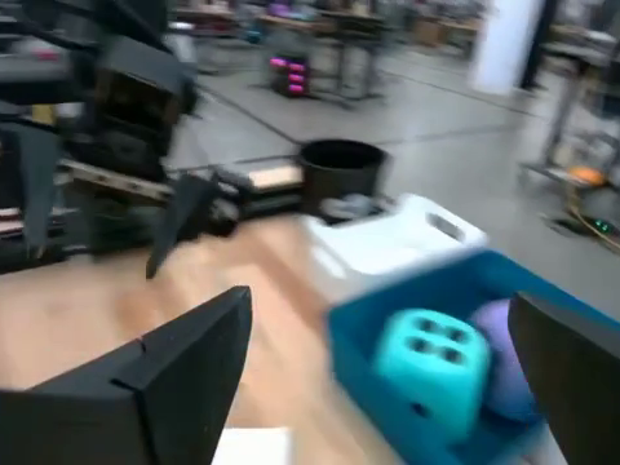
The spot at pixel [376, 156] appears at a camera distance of 25.7 inches.
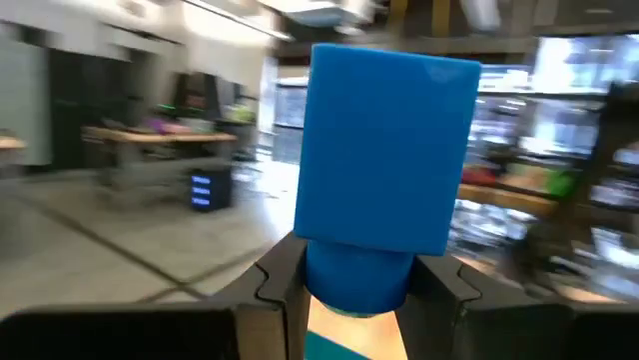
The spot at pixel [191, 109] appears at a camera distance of 160.4 inches.
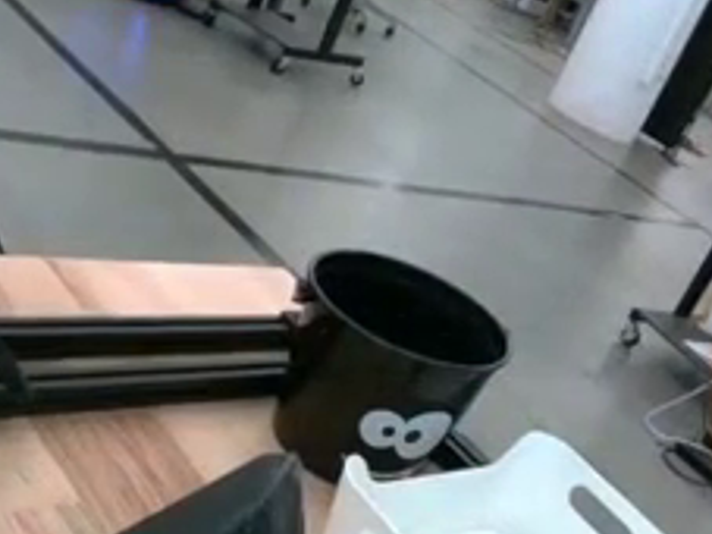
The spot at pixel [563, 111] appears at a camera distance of 240.6 inches.
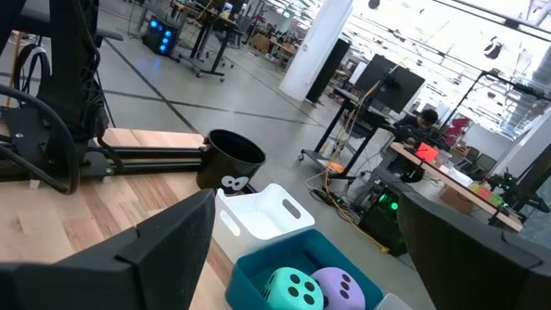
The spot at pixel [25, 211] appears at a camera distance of 17.0 inches.
